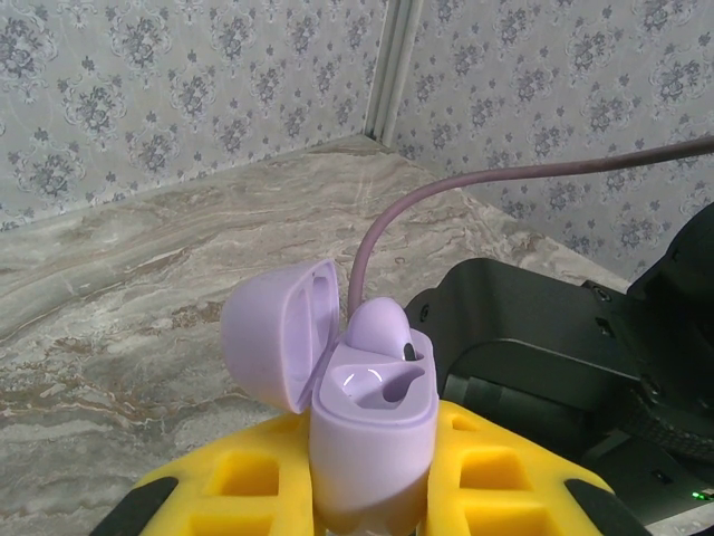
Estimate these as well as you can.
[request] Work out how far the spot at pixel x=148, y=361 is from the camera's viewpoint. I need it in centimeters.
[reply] 35.8 cm
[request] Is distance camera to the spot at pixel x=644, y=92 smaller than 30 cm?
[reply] Nope
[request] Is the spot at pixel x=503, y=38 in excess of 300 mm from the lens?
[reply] Yep
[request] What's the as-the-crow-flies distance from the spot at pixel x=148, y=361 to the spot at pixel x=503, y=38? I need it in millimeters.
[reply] 628 mm
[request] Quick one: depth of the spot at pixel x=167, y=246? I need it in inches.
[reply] 18.2 in
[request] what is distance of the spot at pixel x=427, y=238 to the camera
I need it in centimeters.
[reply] 56.0 cm
